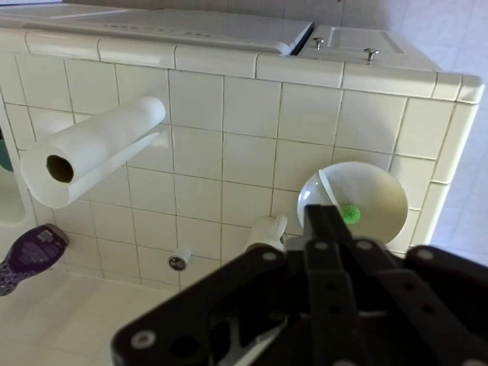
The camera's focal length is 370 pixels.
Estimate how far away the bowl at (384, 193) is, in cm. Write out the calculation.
Actual size ~ 21.2 cm
Opposite edges: (298, 196), (407, 207)
Size in pixels = sqrt((407 - 298)**2 + (207 - 196)**2) = 110 px
Distance from the camera = focal length * actual size / size in pixels = 370 * 21.2 / 110 = 71.3 cm
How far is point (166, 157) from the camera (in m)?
0.807
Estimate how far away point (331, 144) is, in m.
0.724
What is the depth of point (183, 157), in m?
0.799
